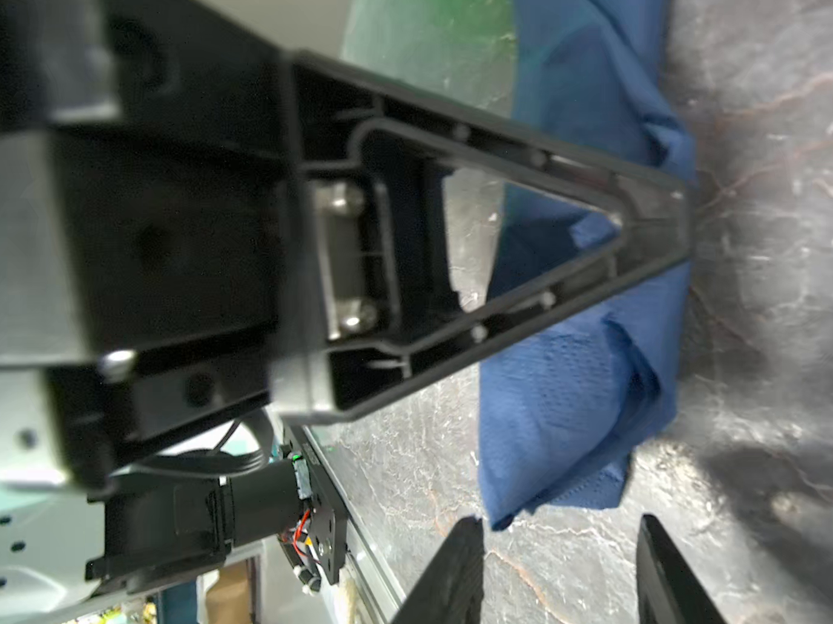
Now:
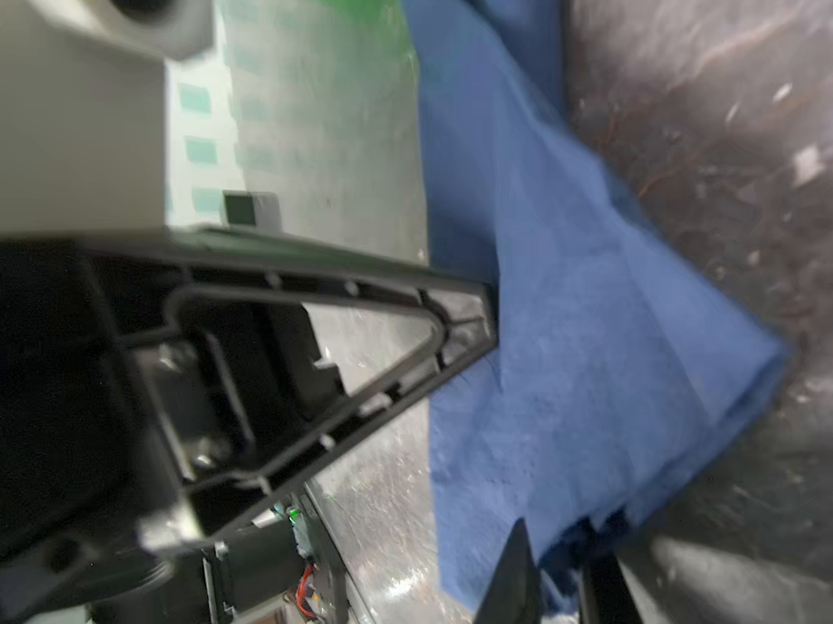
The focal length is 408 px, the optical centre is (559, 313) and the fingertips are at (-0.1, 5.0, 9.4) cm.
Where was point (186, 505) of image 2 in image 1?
[325, 369]
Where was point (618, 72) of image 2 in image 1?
[732, 80]
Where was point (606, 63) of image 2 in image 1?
[722, 71]
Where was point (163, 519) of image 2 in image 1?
[298, 379]
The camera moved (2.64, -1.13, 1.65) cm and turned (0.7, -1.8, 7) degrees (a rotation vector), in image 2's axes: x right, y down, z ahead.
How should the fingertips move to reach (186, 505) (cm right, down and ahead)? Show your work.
Same point in image 1: (325, 369)
Lens distortion: small
Without the rotation = (325, 369) rotated by (-0.7, 1.8, -7) degrees = (350, 400)
Parallax in x = 350 - 186 = 164 px
Pixels from centre = 350 - 559 = -209 px
Depth = (focal length × move right - pixels from centre × move ahead) / parallax = (408 × 2.64 - (-209) × 1.65) / 164 = (1077.12 - (-344.85)) / 164 = 1421.97 / 164 = 8.7 cm
Right of the camera ≈ -7.9 cm
Down from the camera ≈ 3.9 cm
From the fingertips = (right, down, depth) - fingertips = (-7.9, 3.9, 8.7) - (-0.1, 5.0, 9.4) = (-7.8, -1.1, -0.7) cm
Between the fingers? no
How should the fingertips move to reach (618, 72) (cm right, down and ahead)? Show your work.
Same point in image 1: (732, 80)
Lens distortion: small
Without the rotation = (732, 80) rotated by (-0.7, 1.8, -7) degrees = (716, 63)
Parallax in x = 716 - 618 = 98 px
Pixels from centre = 716 - 559 = 157 px
Depth = (focal length × move right - pixels from centre × move ahead) / parallax = (408 × 2.64 - 157 × 1.65) / 98 = (1077.12 - 259.05) / 98 = 818.07 / 98 = 8.3 cm
Right of the camera ≈ 1.2 cm
Down from the camera ≈ -4.7 cm
From the fingertips = (right, down, depth) - fingertips = (1.2, -4.7, 8.3) - (-0.1, 5.0, 9.4) = (1.3, -9.7, -1.1) cm
Between the fingers? no
